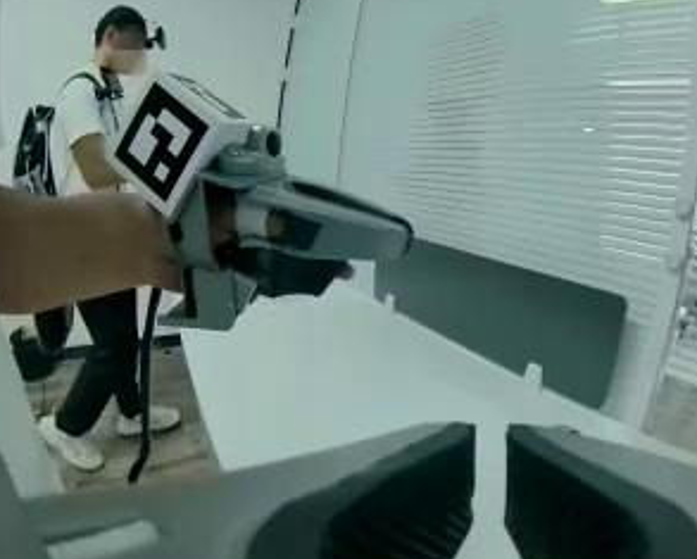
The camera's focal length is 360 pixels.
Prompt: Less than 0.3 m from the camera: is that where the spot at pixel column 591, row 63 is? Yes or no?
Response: no

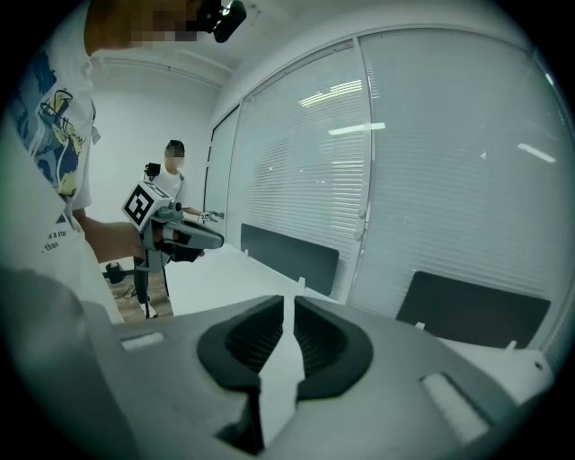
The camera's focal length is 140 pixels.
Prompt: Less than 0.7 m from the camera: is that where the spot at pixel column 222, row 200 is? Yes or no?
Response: no

